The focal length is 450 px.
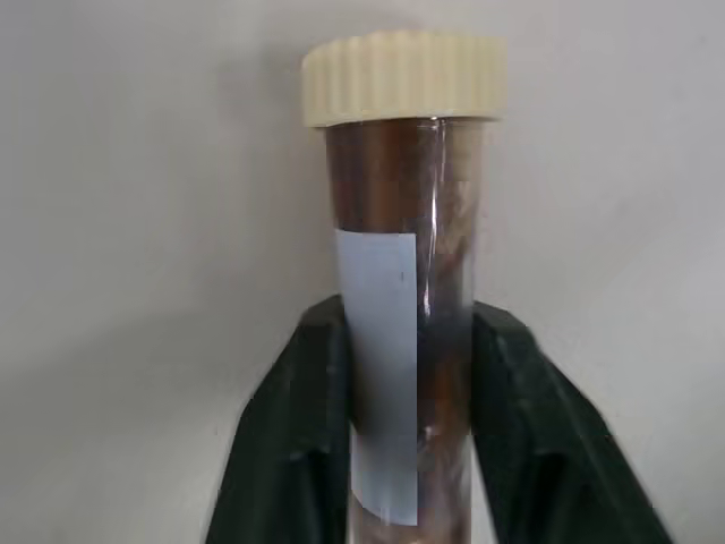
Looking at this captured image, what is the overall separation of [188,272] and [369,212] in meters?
0.051

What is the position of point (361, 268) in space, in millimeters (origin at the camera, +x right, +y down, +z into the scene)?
(0, -1, 74)

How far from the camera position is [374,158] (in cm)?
7.0

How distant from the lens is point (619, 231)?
0.351 feet

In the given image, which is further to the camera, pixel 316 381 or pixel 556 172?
pixel 556 172

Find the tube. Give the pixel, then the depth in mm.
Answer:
(392, 169), 69 mm

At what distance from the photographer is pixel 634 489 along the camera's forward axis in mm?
57

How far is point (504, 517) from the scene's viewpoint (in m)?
0.071

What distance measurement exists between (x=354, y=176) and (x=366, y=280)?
1.7 centimetres

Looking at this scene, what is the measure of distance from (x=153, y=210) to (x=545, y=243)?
89 mm

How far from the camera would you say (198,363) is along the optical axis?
0.105 m

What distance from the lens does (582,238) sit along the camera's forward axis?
107 mm

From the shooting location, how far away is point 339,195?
2.95 inches

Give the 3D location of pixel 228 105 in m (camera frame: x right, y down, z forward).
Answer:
(-0.028, -0.034, 0.092)

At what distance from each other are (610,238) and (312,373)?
0.081m

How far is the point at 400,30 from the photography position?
0.297 feet

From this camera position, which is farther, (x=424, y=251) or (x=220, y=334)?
(x=220, y=334)
